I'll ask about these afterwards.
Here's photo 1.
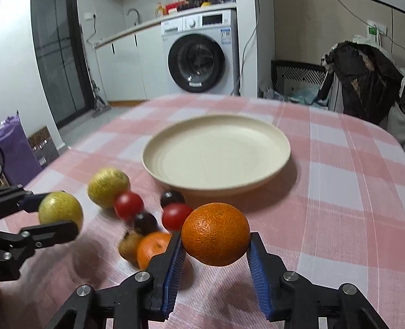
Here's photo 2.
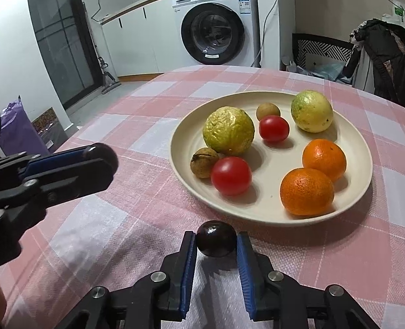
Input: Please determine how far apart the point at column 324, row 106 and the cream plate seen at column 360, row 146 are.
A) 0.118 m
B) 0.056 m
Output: B)
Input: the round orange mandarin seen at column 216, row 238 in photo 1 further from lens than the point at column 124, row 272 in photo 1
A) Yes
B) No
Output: B)
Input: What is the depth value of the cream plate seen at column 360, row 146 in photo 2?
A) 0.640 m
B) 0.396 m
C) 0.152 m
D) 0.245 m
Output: C)
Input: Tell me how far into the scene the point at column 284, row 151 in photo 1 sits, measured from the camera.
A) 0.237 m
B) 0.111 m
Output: A)
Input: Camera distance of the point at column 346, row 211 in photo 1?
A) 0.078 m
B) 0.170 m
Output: B)
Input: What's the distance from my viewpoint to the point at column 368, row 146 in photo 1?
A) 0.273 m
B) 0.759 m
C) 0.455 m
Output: A)
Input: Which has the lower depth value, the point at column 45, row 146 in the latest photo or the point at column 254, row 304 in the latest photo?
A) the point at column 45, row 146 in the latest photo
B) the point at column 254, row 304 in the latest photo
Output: B)
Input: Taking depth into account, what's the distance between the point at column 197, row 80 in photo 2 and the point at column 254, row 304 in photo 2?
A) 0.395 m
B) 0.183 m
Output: A)
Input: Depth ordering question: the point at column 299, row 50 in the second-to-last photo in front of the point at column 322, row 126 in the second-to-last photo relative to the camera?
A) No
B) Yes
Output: A)
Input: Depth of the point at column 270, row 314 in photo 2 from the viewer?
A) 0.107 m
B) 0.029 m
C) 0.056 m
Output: C)
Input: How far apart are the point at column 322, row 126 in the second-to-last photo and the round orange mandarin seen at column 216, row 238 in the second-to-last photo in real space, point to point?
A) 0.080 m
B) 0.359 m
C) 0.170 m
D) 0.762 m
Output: B)
